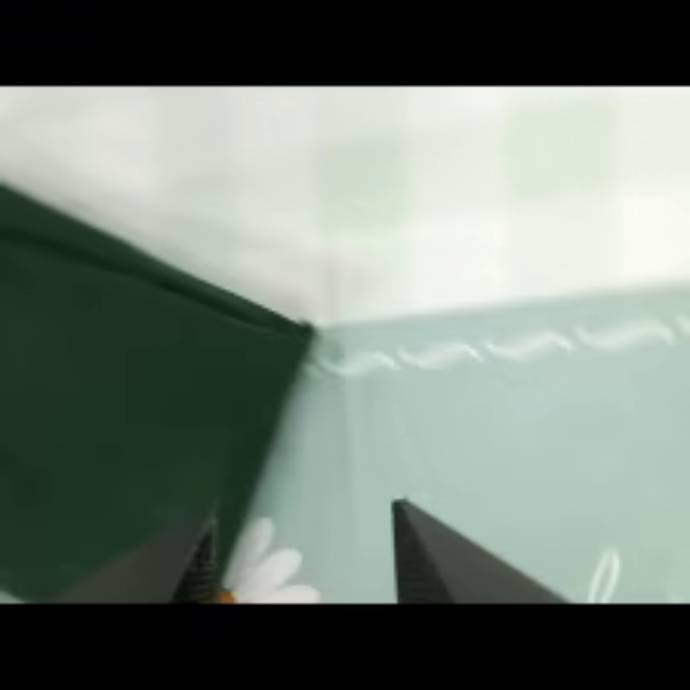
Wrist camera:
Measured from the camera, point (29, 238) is 0.37 m away.
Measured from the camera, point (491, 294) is 0.30 m away.
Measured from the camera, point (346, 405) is 0.32 m away.
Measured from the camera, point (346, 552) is 0.33 m away.
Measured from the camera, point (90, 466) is 0.37 m away.
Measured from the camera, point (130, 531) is 0.37 m away.
